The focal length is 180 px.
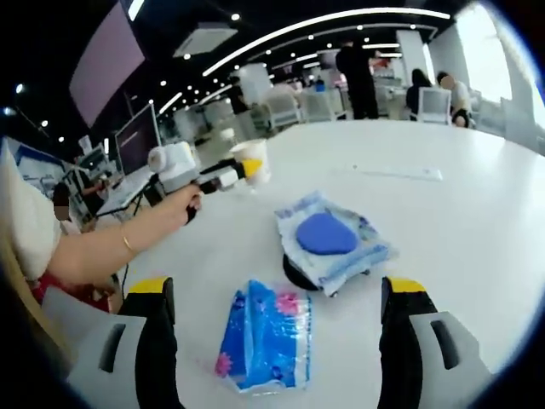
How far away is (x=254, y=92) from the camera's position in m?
4.342

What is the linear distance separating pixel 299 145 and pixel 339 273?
61.1cm

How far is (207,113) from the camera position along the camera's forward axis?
14.784ft

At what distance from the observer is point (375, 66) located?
3495mm

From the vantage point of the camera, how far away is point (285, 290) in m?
0.218

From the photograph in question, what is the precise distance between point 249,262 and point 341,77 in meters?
3.313

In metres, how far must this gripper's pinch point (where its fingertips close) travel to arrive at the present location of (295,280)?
0.107

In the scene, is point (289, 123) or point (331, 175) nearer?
point (331, 175)

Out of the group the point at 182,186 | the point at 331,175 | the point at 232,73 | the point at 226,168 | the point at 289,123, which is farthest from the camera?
the point at 232,73

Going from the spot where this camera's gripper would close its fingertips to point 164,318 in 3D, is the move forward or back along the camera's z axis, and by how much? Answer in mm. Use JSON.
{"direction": "back", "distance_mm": 68}

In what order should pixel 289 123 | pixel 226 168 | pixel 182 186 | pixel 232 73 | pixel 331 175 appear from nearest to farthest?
pixel 182 186
pixel 226 168
pixel 331 175
pixel 289 123
pixel 232 73

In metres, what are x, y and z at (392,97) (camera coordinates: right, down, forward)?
(1.777, -1.571, 1.980)

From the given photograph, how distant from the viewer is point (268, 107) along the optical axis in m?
2.647

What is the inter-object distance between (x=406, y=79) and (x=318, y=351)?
5.672 metres

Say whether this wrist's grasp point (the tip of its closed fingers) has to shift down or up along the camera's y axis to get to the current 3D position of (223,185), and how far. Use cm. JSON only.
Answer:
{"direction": "up", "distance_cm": 8.0}

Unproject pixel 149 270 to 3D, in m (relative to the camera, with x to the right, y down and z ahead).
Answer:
(-0.289, 0.159, 0.317)

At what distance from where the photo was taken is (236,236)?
34.1cm

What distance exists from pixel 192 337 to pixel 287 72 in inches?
140.60

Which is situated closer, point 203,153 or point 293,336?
point 293,336

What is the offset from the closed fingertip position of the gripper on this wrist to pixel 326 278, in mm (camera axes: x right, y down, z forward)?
(41, 25, 42)

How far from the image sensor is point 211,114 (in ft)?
14.853

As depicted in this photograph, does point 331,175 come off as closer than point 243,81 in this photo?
Yes

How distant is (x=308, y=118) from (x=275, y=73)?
1289 millimetres

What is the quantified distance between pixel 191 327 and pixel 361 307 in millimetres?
230

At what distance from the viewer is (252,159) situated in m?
0.319

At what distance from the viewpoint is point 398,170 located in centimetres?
36.1

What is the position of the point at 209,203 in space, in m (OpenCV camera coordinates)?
(-0.190, 0.006, 0.499)
